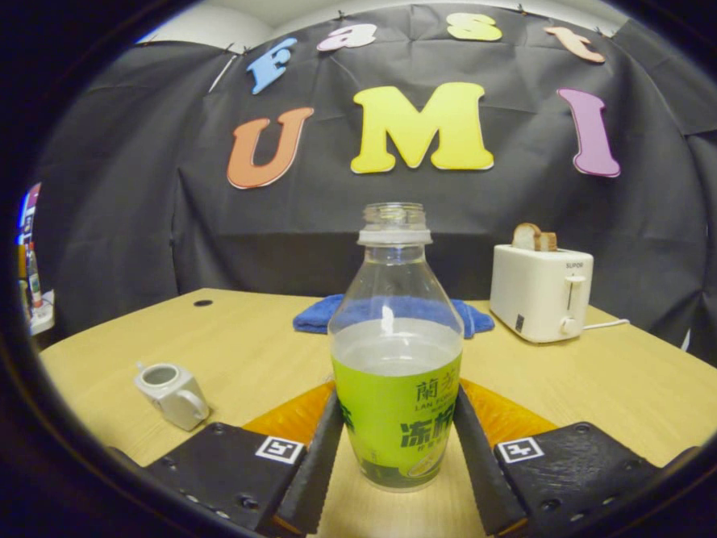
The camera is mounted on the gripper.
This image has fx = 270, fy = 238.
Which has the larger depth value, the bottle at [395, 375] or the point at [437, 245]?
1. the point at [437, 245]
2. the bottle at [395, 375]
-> 1. the point at [437, 245]
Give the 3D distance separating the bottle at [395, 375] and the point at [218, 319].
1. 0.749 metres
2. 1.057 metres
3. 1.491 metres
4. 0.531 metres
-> 4. 0.531 metres
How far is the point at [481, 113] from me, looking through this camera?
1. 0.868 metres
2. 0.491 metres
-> 2. 0.491 metres
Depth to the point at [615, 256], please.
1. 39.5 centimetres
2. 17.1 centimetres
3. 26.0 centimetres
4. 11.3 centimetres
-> 1. 39.5 centimetres
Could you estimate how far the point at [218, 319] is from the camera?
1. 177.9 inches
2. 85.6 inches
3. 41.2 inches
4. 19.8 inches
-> 4. 19.8 inches
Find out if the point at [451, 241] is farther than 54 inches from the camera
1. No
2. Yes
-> 1. No
